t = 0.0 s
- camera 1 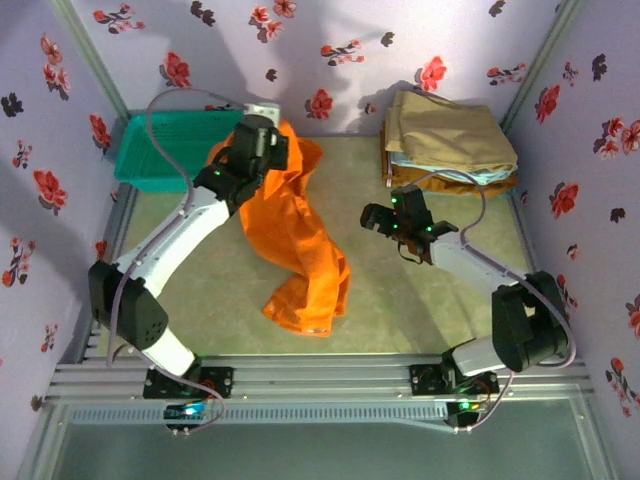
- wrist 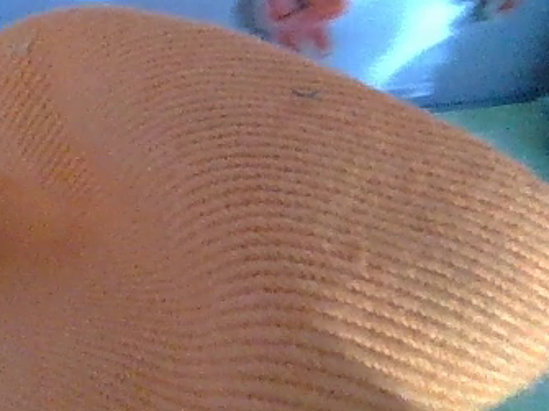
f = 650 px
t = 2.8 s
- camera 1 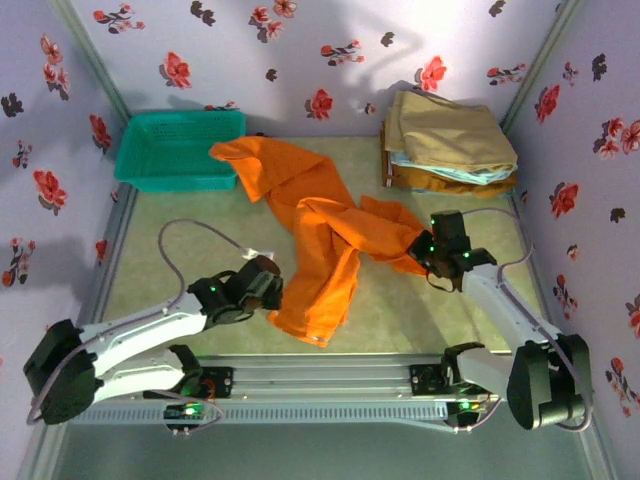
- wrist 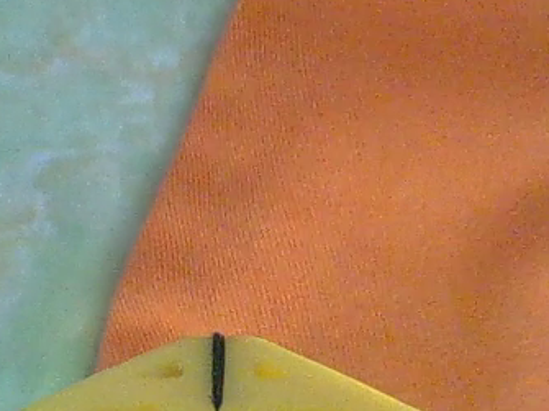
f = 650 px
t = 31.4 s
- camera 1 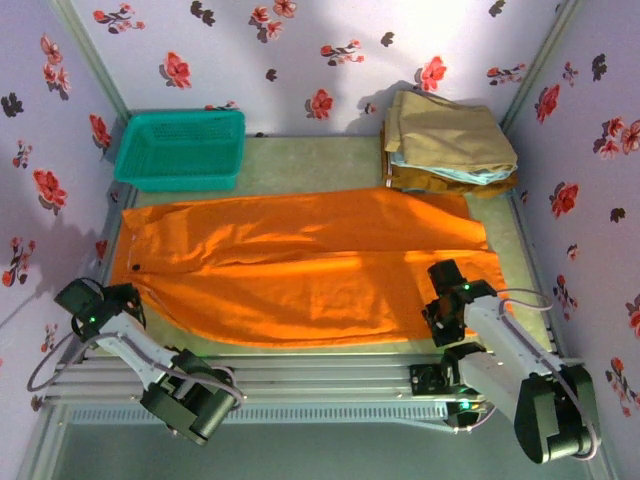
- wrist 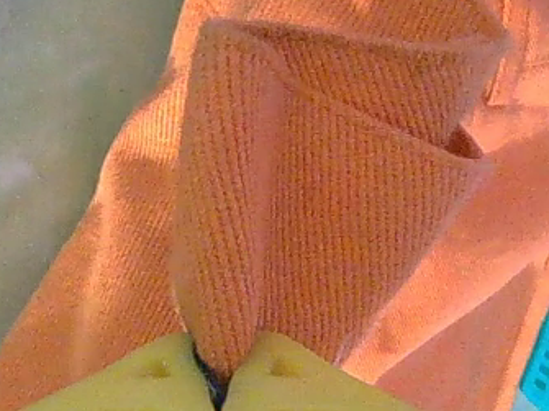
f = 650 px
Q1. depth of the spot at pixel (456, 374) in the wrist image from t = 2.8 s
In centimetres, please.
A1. 17.6 centimetres

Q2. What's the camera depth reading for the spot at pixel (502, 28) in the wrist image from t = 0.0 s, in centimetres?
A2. 51.9 centimetres

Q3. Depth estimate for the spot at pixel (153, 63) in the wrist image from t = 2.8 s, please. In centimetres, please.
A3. 15.7 centimetres

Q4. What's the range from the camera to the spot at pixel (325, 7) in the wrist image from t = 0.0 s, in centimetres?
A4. 46.6 centimetres

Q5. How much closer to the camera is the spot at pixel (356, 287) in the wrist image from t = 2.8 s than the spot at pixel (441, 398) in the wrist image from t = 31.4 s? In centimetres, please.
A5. 16.2 centimetres

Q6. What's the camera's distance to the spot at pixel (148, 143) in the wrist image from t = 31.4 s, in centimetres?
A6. 14.9 centimetres

